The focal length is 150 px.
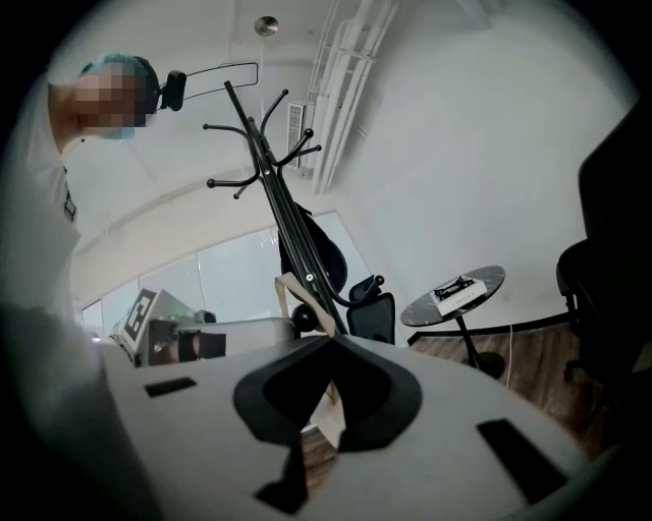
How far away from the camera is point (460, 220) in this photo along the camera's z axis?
3.539 ft

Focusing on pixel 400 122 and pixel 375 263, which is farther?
pixel 375 263

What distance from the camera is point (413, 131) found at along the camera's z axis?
1.129 metres

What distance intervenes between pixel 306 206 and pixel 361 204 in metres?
0.853

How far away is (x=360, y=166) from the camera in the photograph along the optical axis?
196.1 cm

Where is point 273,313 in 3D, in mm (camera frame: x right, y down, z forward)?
(-664, 654, 1689)

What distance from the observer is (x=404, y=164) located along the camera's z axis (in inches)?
54.19

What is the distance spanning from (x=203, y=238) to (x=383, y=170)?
2550 millimetres

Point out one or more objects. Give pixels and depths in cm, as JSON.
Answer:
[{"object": "stand", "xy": [268, 153], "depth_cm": 31.6}]

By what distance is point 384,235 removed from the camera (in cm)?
198.4

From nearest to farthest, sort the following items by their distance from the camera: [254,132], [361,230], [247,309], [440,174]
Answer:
[254,132]
[440,174]
[247,309]
[361,230]

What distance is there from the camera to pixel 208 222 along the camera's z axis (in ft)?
6.172

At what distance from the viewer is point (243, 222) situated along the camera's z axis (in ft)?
6.588

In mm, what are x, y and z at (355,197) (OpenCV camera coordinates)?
(387, -939, 2270)

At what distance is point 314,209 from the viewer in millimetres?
2347

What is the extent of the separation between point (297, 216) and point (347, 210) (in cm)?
235.2

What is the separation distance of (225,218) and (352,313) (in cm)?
214.6

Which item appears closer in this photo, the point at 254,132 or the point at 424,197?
the point at 254,132
